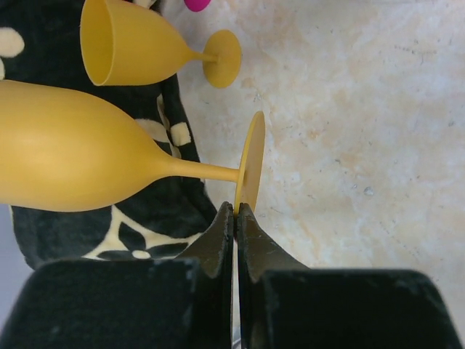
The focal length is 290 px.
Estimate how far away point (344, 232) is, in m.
0.310
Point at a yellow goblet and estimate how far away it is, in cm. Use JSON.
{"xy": [131, 46], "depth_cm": 26.0}
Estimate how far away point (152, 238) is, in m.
0.392
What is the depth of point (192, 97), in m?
0.443
